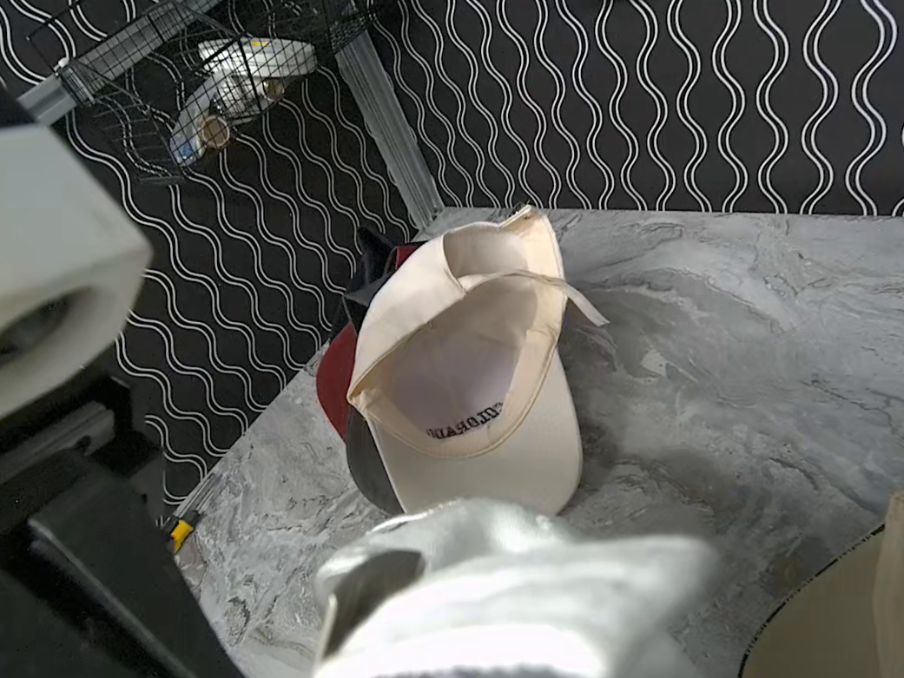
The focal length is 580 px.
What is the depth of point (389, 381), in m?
0.511
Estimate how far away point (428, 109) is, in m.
0.882
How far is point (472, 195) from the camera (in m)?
0.947
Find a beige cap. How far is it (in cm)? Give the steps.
Pixel: (458, 391)
Edges: (357, 342), (563, 375)
Size in the image = √((563 - 357)² + (375 - 342)²) = 209 px
Real size ≈ 18.1 cm
Distance = focal length · real size / size in the image = 580 · 18.1 / 209 = 50.2 cm
